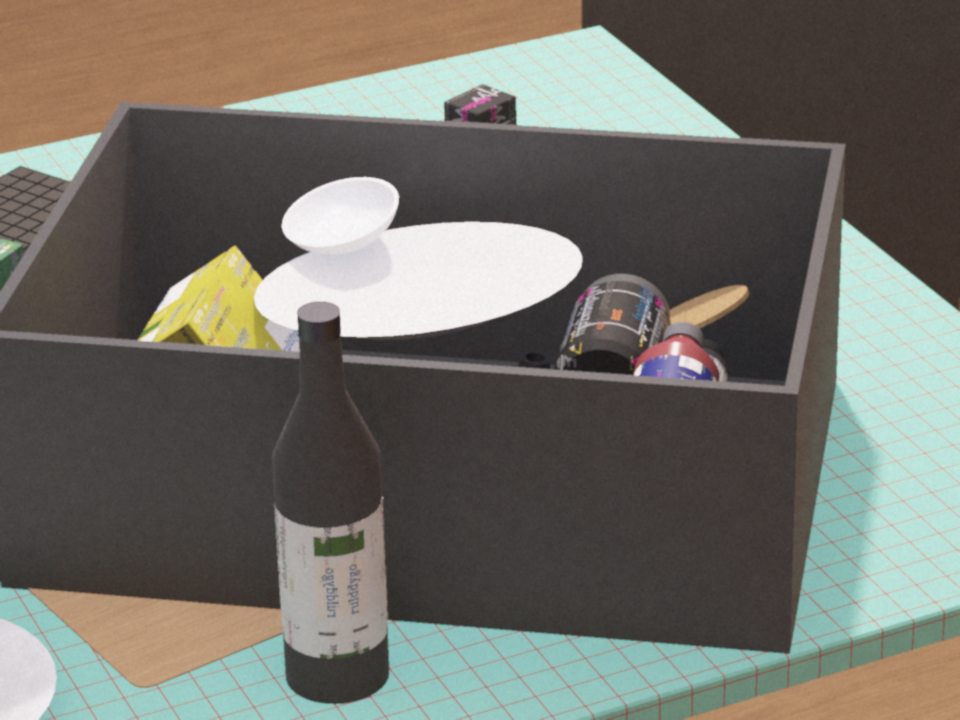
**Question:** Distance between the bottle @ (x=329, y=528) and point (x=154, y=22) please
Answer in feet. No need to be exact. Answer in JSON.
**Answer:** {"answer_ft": 11}

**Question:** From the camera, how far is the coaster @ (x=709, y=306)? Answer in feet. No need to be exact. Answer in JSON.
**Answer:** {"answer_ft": 9}

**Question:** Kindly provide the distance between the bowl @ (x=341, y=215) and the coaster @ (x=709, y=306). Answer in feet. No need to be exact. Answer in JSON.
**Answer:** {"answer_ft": 1}

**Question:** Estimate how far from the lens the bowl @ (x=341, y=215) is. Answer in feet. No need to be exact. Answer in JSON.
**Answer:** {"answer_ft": 9}

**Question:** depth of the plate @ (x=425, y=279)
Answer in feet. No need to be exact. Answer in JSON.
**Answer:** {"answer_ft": 9}

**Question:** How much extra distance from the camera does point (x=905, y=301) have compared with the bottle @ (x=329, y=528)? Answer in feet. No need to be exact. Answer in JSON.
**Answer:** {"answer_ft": 2}

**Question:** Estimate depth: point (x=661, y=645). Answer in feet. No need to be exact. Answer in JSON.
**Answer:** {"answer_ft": 8}

